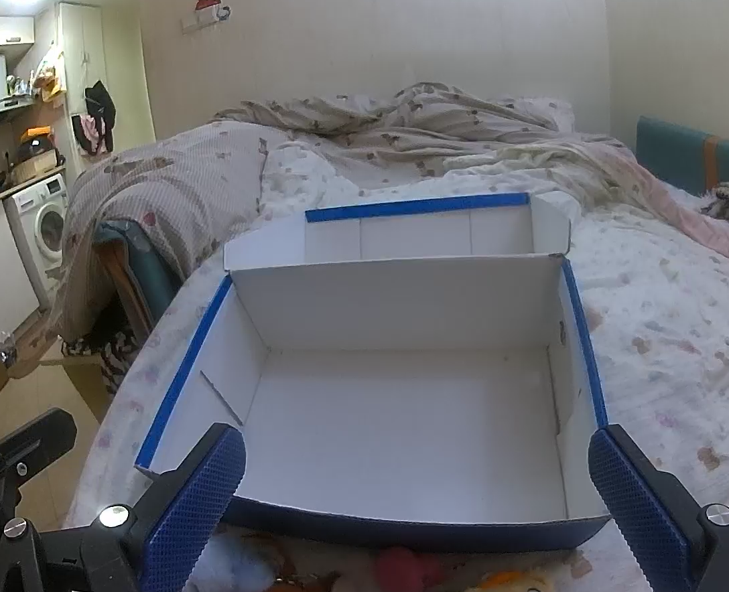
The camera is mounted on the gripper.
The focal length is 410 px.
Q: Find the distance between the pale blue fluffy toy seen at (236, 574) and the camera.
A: 25.6cm
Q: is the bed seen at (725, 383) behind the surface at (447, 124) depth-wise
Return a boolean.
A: false
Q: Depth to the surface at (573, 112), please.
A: 148.9cm
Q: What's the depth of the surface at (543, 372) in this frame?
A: 38.9cm
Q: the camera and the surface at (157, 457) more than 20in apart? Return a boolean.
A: false
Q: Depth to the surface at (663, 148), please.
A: 112.0cm
